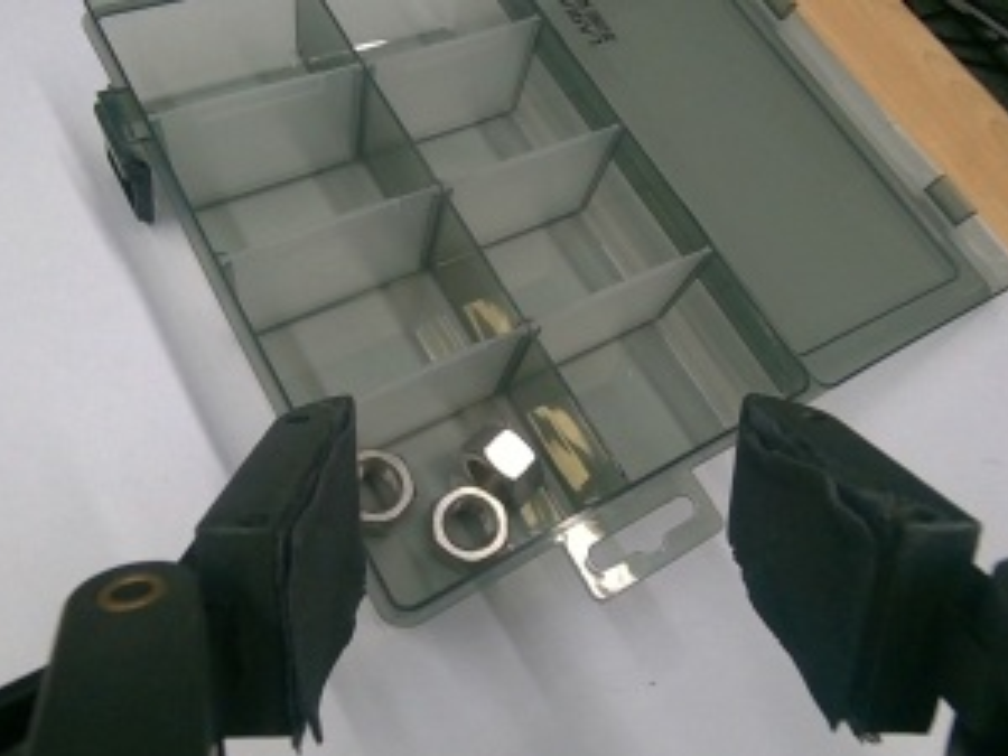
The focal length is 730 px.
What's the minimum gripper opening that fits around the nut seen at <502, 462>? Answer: 2.4 cm
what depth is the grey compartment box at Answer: 25.9 cm
